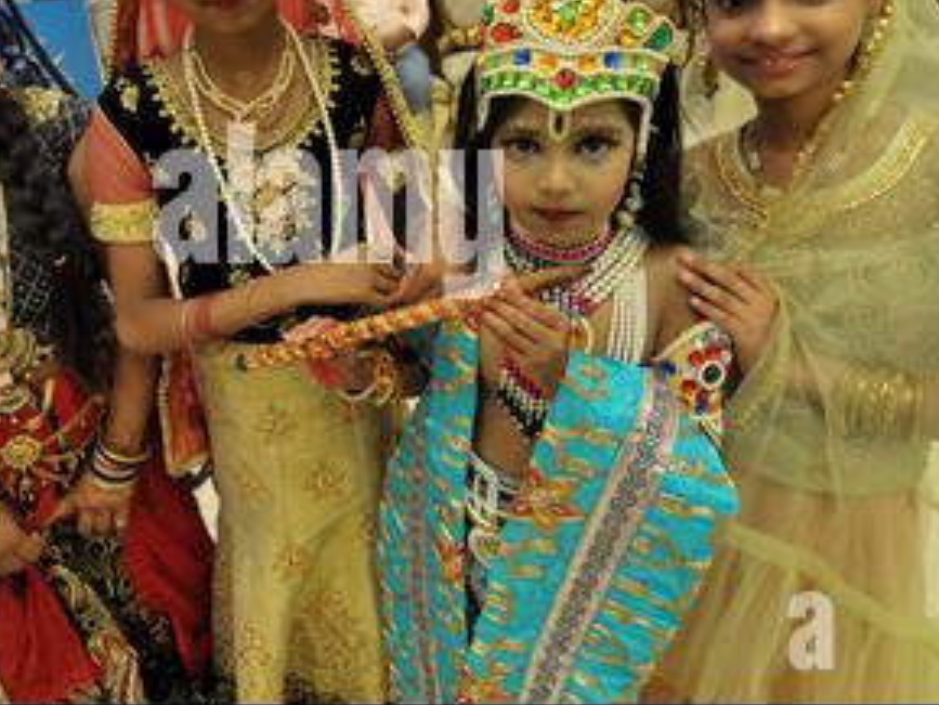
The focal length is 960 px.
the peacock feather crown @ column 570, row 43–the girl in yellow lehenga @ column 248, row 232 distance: 32 centimetres.
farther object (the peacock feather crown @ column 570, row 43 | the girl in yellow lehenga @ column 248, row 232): The girl in yellow lehenga.
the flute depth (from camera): 75 centimetres.
